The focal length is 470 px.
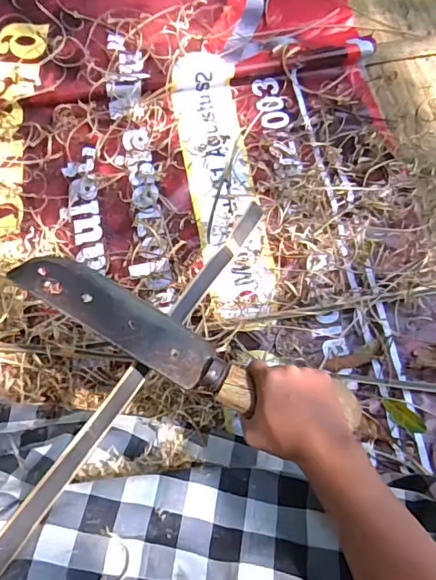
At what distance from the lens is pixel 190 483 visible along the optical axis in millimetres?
453

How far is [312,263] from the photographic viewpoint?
26.77 inches

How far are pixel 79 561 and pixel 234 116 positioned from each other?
0.670 m

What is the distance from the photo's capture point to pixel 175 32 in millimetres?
848

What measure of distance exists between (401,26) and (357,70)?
15.8 cm

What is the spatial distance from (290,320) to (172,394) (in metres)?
0.193

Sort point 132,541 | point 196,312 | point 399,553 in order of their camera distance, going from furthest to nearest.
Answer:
point 196,312 → point 132,541 → point 399,553

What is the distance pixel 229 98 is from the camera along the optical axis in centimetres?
80.8

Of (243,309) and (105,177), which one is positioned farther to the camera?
(105,177)

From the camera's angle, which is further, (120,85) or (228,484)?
(120,85)

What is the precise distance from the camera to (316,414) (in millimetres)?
422

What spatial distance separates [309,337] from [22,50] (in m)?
0.685

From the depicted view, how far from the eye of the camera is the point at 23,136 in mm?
758

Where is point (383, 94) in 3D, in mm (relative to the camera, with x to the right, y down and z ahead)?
(285, -336, 822)

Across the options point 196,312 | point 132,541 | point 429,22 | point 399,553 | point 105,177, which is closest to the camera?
point 399,553

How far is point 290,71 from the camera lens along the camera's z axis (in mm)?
820

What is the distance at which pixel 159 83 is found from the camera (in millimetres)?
780

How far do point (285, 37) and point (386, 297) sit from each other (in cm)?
52.3

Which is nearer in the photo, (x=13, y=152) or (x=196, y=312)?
(x=196, y=312)

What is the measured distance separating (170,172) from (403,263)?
0.377 m

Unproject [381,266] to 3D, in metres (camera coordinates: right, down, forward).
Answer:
(0.235, -0.033, 0.678)

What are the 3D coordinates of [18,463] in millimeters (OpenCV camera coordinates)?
(-186, 162, 441)

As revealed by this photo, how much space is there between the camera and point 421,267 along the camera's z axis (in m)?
0.683
